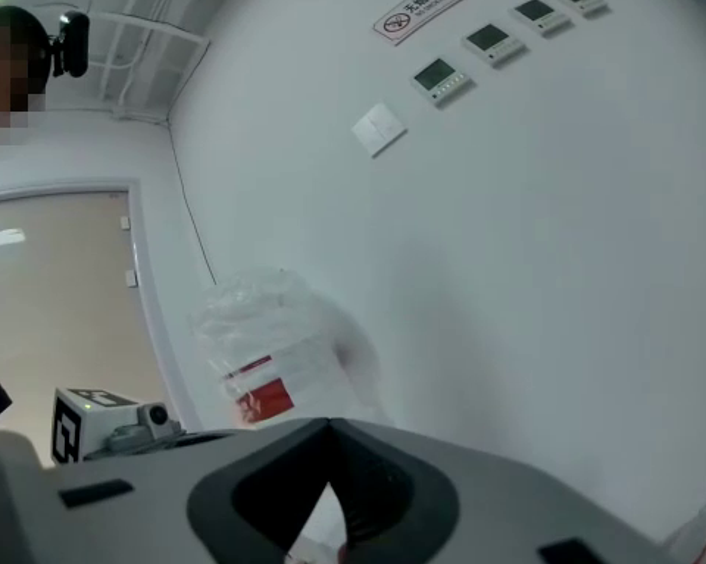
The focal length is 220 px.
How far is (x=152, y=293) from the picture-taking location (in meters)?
0.752

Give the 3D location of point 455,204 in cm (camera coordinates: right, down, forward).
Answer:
(16.2, -12.4, 33.8)

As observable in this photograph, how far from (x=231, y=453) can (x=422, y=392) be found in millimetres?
408

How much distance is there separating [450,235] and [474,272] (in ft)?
0.224

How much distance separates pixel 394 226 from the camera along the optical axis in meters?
0.396

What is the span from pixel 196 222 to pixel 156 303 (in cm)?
40.8

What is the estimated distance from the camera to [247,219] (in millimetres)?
636

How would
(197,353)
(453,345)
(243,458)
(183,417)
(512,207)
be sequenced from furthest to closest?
(197,353) → (183,417) → (453,345) → (512,207) → (243,458)

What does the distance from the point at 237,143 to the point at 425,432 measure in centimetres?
98.0

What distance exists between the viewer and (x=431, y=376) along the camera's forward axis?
1.240 ft

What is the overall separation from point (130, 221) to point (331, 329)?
119.1cm

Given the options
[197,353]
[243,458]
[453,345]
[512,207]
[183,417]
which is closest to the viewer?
[243,458]

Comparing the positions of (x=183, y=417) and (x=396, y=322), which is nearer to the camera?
(x=396, y=322)

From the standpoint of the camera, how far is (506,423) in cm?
30.4

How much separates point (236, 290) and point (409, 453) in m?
0.342

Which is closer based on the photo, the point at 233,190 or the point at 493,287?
the point at 493,287

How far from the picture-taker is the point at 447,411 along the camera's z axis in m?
0.362

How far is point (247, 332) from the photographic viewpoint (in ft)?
1.068

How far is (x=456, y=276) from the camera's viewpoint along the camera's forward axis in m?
0.347

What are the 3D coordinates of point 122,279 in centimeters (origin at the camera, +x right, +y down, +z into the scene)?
(-102.1, -4.5, 70.0)

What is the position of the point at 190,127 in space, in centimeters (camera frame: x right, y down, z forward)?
(-81.5, -85.0, 88.2)

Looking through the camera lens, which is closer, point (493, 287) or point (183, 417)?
point (493, 287)

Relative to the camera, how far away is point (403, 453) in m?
0.063
